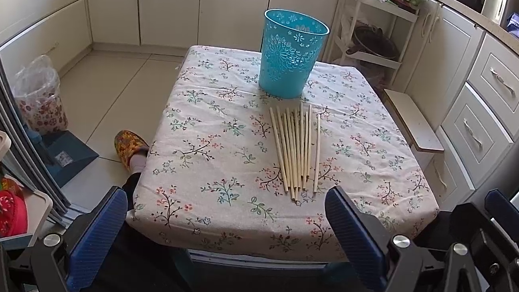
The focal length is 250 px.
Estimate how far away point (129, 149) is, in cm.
81.4
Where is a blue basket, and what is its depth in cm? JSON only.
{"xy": [294, 37], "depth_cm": 40.4}
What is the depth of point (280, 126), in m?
0.430
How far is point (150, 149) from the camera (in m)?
0.364
